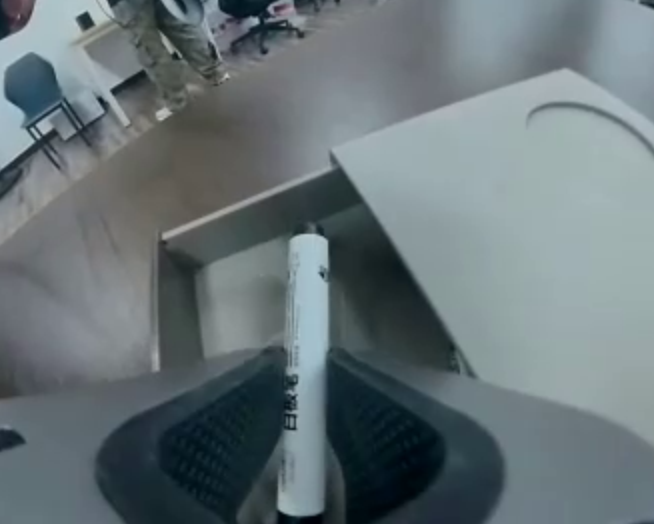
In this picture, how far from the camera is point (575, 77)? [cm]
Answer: 14.6
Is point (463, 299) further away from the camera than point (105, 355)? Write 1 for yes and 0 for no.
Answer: 0
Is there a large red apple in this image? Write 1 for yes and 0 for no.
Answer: 0
